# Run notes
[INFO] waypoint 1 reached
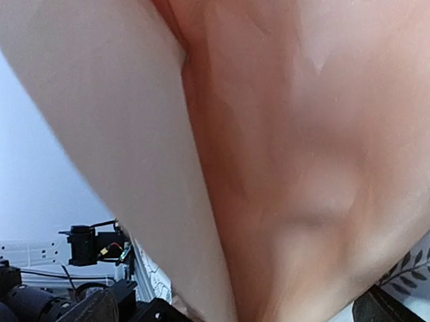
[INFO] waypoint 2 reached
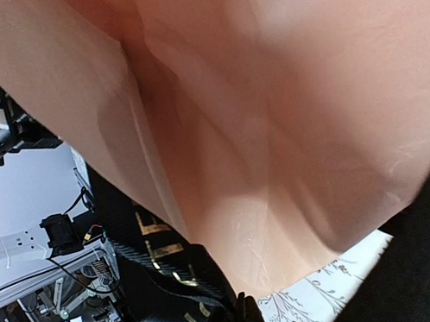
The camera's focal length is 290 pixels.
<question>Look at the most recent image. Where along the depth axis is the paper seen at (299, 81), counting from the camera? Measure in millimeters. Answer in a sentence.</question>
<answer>The photo places the paper seen at (299, 81) at a depth of 99 millimeters.</answer>
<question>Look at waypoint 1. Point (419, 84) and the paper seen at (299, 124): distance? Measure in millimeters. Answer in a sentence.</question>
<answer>The segment joining point (419, 84) and the paper seen at (299, 124) has a length of 55 millimeters.</answer>
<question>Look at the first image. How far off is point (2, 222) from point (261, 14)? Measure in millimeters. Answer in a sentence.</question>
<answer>The real-world distance between point (261, 14) and point (2, 222) is approximately 906 millimeters.</answer>
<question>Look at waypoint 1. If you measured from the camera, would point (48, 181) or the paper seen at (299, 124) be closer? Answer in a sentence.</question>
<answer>Between the paper seen at (299, 124) and point (48, 181), the nearer to the camera turns out to be the paper seen at (299, 124).</answer>
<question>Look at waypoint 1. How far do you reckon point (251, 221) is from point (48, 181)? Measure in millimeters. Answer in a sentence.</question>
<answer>The Euclidean distance from point (251, 221) to point (48, 181) measures 768 millimeters.</answer>
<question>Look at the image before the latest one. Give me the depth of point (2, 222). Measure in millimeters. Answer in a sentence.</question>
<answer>Measured from the camera, point (2, 222) is 704 millimeters away.</answer>
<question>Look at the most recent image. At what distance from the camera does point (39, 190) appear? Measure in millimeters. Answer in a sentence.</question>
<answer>From the lens, point (39, 190) is about 728 millimeters away.</answer>
